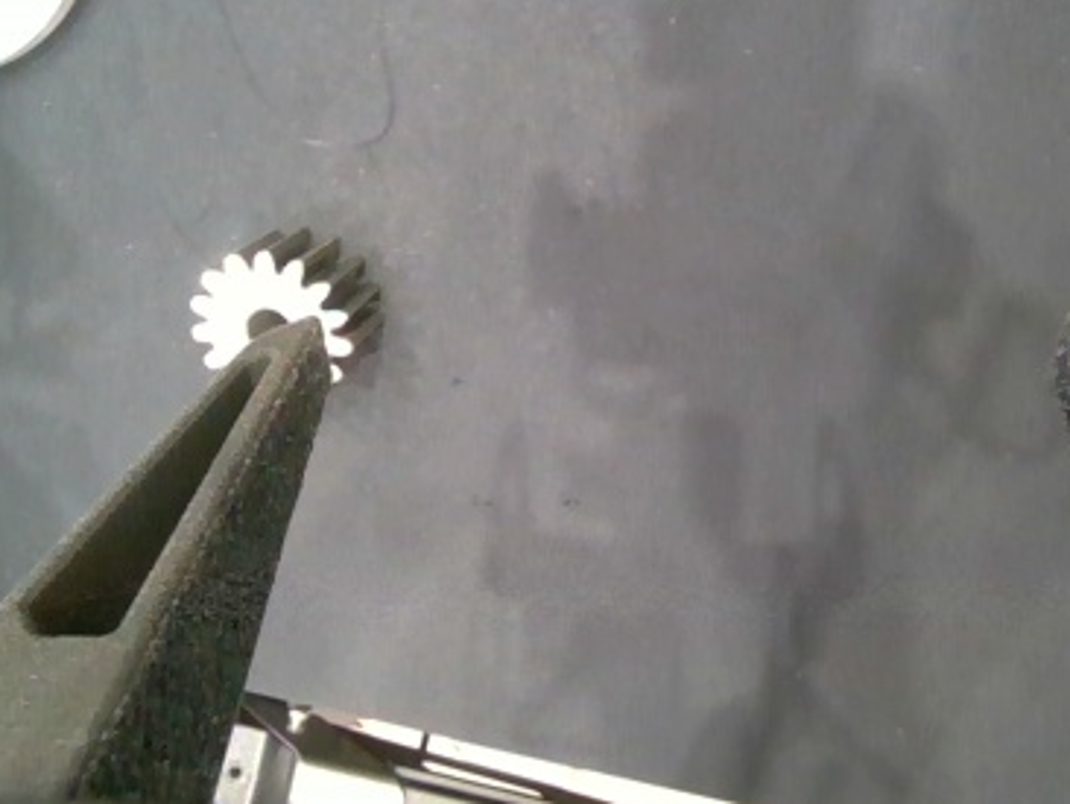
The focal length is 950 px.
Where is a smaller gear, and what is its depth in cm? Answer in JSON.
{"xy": [282, 285], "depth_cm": 28.1}
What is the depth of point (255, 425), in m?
0.103
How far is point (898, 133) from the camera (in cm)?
27.0
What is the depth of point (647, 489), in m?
0.326
